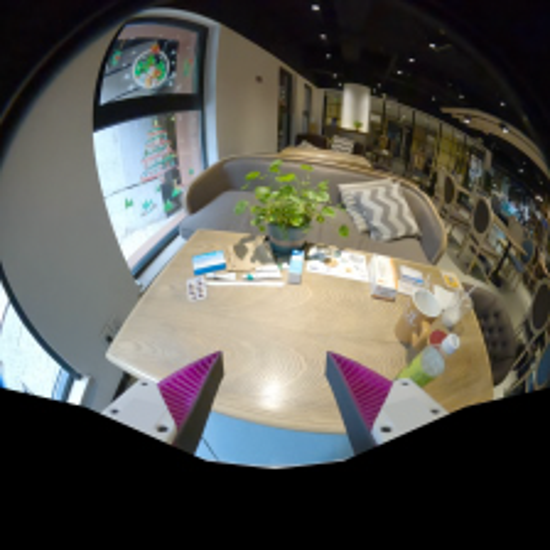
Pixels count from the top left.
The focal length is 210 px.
Q1. which one is more distant the spot at (190, 315) or the spot at (440, 222)
A1. the spot at (440, 222)

Q2. which one is more distant the spot at (394, 153) or the spot at (241, 160)
A2. the spot at (394, 153)

Q3. which one is more distant the spot at (330, 153) or the spot at (394, 207)
A3. the spot at (330, 153)

Q4. What is the depth value of the spot at (391, 232)?
A4. 124 centimetres

